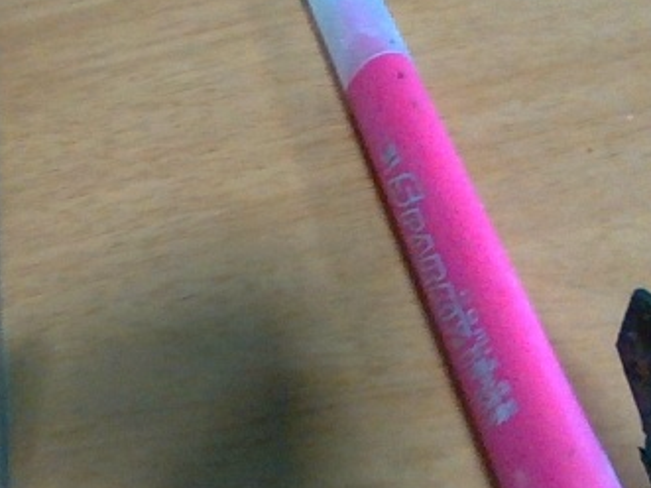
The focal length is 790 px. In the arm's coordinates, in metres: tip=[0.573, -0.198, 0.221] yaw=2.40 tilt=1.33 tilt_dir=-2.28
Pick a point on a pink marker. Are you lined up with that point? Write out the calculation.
Pink marker: pixel (455, 270)
Spot straight below the gripper: (292, 484)
Offset right in the image ≈ 0.030 m
Offset up in the image ≈ 0.026 m
Image right, in the arm's axes = (cos(yaw), sin(yaw)) = (cos(2.40), sin(2.40)) = (-0.737, 0.675)
Image up, in the arm's axes = (-sin(yaw), cos(yaw)) = (-0.675, -0.737)
Move = offset right · image right + offset up · image up = 0.030 · (-0.737, 0.675) + 0.026 · (-0.675, -0.737) = (-0.040, 0.001) m
Target = tip + move = (0.573, -0.198) + (-0.040, 0.001) = (0.533, -0.197) m
Length of the move = √((-0.040)² + 0.001²) = 0.040 m
Lined up (within 0.02 m)? 0.040 ≥ 0.02, so no
